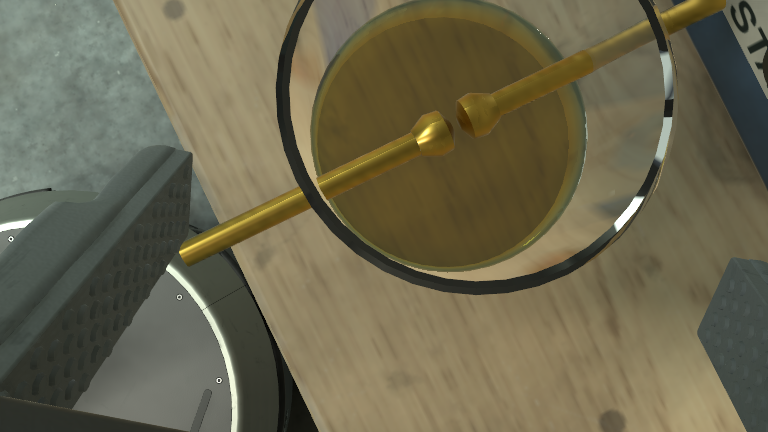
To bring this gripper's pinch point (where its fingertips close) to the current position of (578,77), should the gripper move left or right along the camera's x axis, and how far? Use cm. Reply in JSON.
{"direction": "right", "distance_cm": 4.0}

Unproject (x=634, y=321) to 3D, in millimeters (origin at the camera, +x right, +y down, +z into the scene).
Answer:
(86, 36, 250)

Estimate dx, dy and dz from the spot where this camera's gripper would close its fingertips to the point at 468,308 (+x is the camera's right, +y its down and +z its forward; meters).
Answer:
(0.015, 0.026, 0.097)

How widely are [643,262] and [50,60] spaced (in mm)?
1123

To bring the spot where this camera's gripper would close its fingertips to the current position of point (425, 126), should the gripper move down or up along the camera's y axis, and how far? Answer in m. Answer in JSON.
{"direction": "up", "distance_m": 0.031}

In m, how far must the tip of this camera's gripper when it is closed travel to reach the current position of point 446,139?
0.05

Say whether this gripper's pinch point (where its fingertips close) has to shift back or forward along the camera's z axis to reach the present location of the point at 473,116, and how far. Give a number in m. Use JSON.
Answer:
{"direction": "forward", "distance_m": 0.047}

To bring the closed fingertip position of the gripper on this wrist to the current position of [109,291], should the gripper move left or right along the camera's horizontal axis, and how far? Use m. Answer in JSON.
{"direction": "left", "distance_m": 0.057}

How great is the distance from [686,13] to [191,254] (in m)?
0.15

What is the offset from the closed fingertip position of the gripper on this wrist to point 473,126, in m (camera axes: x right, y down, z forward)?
(0.010, -0.031, 0.048)

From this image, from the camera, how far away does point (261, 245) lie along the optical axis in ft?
0.82

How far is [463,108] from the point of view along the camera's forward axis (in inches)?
7.86

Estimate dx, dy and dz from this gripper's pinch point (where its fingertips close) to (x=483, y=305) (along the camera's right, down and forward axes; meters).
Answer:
(0.020, 0.025, 0.097)

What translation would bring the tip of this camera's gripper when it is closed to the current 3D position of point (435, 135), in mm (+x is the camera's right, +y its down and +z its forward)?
(0, -28, 46)

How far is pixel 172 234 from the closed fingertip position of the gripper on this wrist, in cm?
5.7

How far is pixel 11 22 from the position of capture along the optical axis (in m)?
1.15

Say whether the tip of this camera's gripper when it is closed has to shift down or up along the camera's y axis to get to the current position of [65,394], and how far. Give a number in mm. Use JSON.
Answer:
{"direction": "down", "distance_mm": 19}

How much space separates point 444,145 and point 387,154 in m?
0.02

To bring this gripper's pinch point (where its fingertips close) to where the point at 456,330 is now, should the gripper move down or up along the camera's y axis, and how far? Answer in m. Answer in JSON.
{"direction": "down", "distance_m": 0.033}

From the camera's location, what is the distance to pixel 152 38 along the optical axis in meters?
0.25
